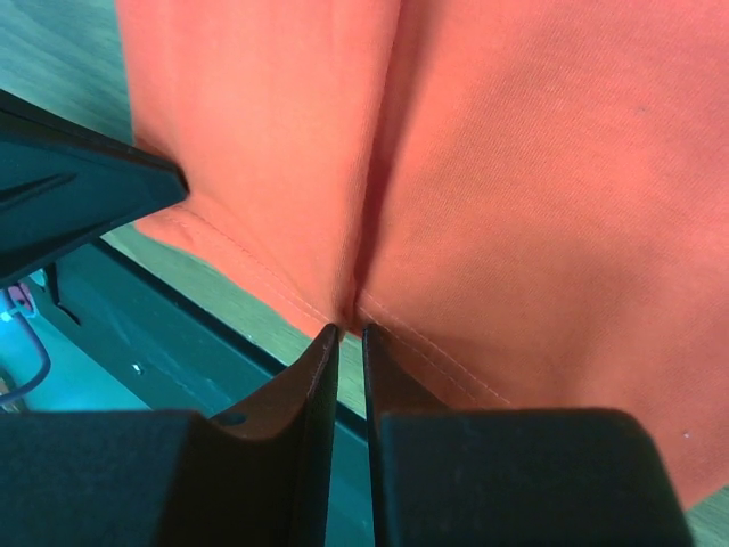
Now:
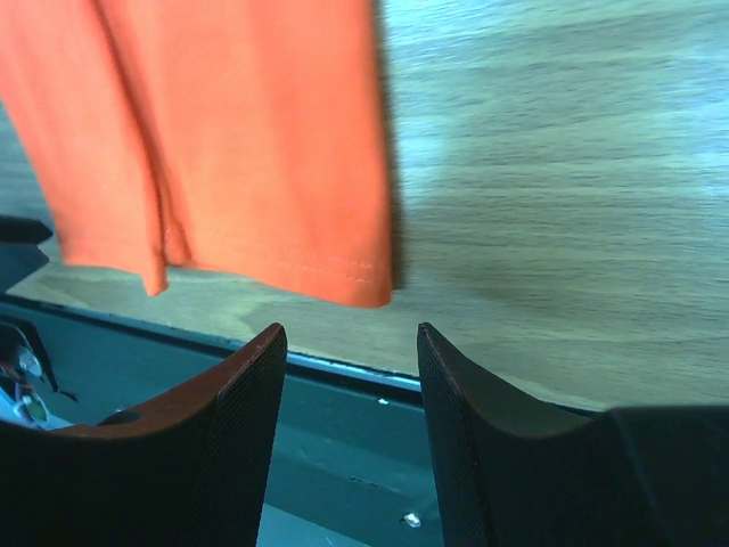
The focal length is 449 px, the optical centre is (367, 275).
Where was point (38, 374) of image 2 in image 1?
[40, 283]
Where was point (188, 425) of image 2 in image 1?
on the gripper
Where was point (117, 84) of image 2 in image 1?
[374, 81]
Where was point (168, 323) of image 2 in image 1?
[253, 335]
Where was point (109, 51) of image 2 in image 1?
[387, 22]
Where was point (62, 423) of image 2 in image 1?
[53, 327]
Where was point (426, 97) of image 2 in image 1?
out of view
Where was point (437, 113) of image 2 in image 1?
out of view
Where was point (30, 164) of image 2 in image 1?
[121, 70]
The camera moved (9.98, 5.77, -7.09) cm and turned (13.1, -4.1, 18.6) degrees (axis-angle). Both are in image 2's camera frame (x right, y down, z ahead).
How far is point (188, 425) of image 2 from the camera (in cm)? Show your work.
In image 1: it moves with the camera, so can't triangulate
Estimated depth ≈ 7.2 cm
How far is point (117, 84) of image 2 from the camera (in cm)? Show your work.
In image 1: (374, 81)
Lens distortion: small
Without the rotation = (374, 81) rotated by (-13.1, 4.1, -18.6) degrees = (362, 194)
Disparity in x = 362 - 117 = 245 px
Pixels from centre = 362 - 367 = -5 px
Depth = (focal length × move right - pixels from centre × move ahead) / disparity = (449 × 9.98 - (-5) × (-7.09)) / 245 = (4481.02 - 35.45) / 245 = 4445.57 / 245 = 18.1 cm
